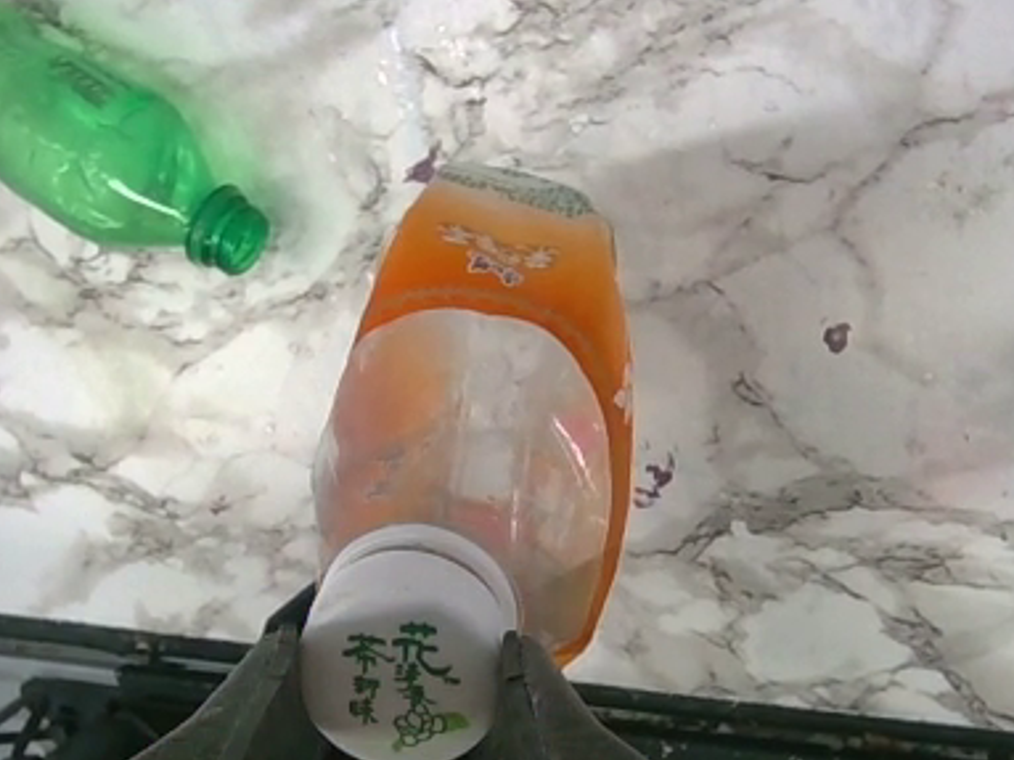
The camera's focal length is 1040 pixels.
The real-world width of the orange bottle at pixel (477, 443) is close to 0.057 m.
From the lens, the white cap is about 0.141 m away.
